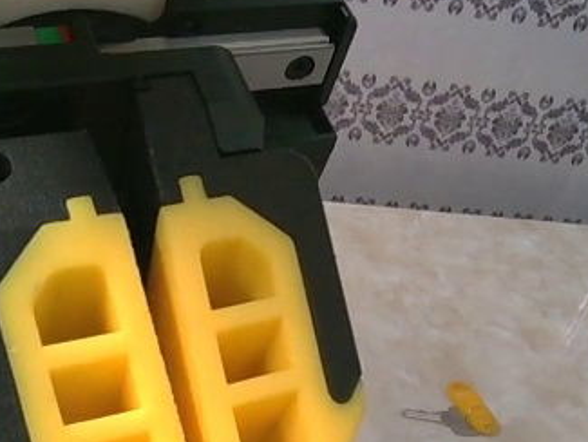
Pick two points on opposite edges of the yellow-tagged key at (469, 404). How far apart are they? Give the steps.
Real span ≈ 4.5 cm
Opposite edges: (454, 382), (490, 435)
Span in pixels = sqrt((490 - 454)^2 + (435 - 382)^2) = 64 px
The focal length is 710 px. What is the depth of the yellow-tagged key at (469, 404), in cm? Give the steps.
Depth = focal length * real span / span in pixels = 710 * 4.5 / 64 = 49.9 cm
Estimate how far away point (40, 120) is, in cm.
10.9
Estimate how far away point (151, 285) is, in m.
0.110
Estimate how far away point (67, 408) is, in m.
0.100
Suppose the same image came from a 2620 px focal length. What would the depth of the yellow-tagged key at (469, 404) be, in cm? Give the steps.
Depth = focal length * real span / span in pixels = 2620 * 4.5 / 64 = 184.2 cm
